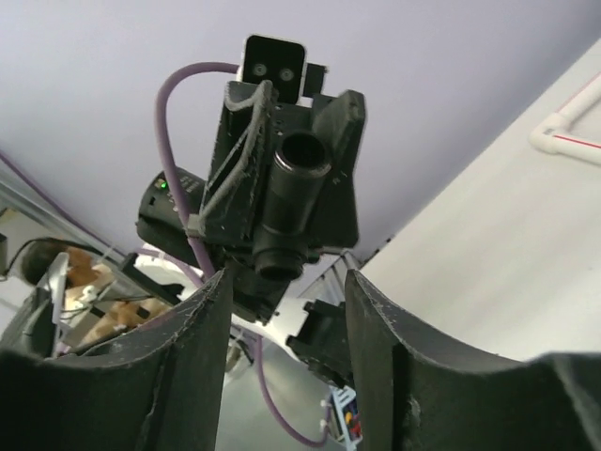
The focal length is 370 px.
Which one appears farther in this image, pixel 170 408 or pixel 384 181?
pixel 384 181

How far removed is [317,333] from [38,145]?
21.51 inches

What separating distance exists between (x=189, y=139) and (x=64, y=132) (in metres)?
0.198

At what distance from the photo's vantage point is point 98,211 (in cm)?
65.5

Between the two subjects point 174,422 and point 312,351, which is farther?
point 312,351

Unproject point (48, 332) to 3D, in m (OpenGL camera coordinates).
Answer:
(-0.381, -0.156, -0.549)

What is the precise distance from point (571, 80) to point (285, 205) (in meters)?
0.656

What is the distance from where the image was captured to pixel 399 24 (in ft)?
1.961

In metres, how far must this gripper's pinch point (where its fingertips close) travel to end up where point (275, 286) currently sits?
0.132

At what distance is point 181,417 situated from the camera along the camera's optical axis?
0.075 meters

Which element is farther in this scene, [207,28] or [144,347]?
[207,28]

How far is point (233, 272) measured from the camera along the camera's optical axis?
0.271 m

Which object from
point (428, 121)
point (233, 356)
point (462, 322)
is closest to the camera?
point (462, 322)

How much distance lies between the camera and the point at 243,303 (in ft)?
0.985

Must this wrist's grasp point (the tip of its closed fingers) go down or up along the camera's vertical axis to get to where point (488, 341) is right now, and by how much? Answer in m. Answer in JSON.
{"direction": "down", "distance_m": 0.108}

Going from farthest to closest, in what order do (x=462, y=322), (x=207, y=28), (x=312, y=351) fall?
(x=207, y=28)
(x=462, y=322)
(x=312, y=351)

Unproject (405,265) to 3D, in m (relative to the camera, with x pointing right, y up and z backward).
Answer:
(0.172, -0.060, -0.604)

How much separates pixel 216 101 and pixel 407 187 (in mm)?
386

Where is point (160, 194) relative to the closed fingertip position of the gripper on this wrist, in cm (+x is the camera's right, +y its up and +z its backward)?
(-9.6, 4.5, -11.3)

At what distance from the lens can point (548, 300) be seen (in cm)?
39.3

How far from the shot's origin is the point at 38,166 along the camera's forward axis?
2.002 feet

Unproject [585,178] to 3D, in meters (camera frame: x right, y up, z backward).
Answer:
(0.351, 0.061, -0.448)

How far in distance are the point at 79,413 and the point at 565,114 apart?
2.076 feet

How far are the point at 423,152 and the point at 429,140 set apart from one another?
0.079 feet

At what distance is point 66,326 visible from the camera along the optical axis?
28.11 inches

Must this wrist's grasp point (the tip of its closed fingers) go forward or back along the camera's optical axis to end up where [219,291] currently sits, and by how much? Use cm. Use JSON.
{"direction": "back", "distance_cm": 3.3}

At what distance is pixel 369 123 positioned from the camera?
2.156ft
